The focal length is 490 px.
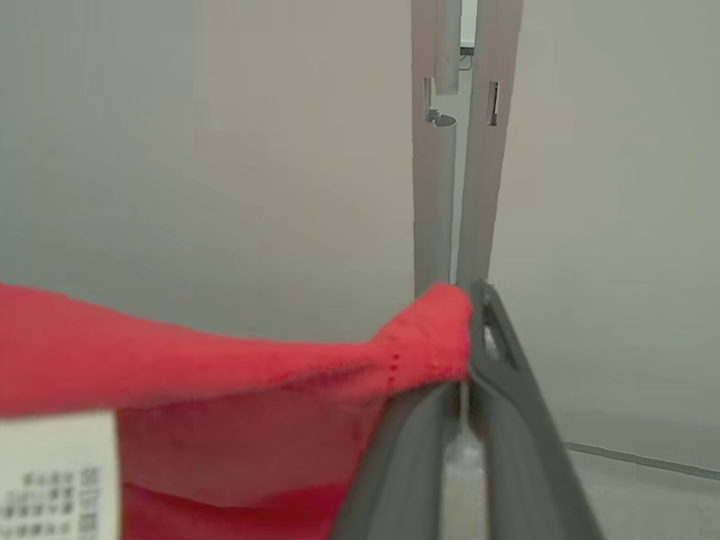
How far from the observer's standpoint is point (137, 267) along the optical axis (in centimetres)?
59.0

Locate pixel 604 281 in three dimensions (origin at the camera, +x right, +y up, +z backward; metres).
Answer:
(0.240, -0.012, -0.448)

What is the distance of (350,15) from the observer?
0.371m

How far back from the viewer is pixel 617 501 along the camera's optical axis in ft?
0.865

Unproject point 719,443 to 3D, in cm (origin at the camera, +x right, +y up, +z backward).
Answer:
(44.1, -21.7, -53.6)

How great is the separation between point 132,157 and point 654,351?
0.564 metres

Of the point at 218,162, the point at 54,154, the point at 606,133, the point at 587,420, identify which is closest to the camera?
the point at 606,133

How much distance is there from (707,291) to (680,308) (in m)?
0.031

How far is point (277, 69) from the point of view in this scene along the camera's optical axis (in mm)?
412

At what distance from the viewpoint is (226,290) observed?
22.85 inches

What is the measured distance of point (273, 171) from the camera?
1.544 ft

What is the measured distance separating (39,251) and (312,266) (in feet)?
1.074

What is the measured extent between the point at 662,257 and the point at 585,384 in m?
0.189

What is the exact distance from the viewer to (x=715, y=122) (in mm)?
336

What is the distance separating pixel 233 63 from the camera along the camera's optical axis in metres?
0.418

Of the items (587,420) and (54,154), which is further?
(587,420)

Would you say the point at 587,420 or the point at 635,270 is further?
the point at 587,420
